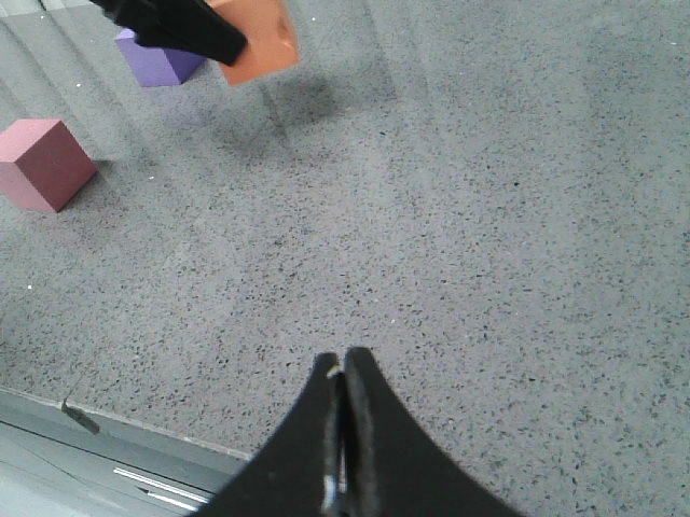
The camera is separated from the spot at pixel (153,281) by 38.4 centimetres.
From where the picture was taken, the spot at pixel (288,501) is about 6.3 centimetres away.
Looking at the spot at pixel (602,113) and the spot at pixel (257,437), the one further back is the spot at pixel (602,113).
From where the picture was taken, the spot at pixel (254,54) is about 41.1 centimetres away.
The range from the camera to the spot at pixel (543,237) is 31.9 centimetres.
The scene depth at the spot at pixel (128,53) is 59.6 centimetres.
From the spot at pixel (128,53) to the spot at pixel (543,237) it is 49.9 centimetres.
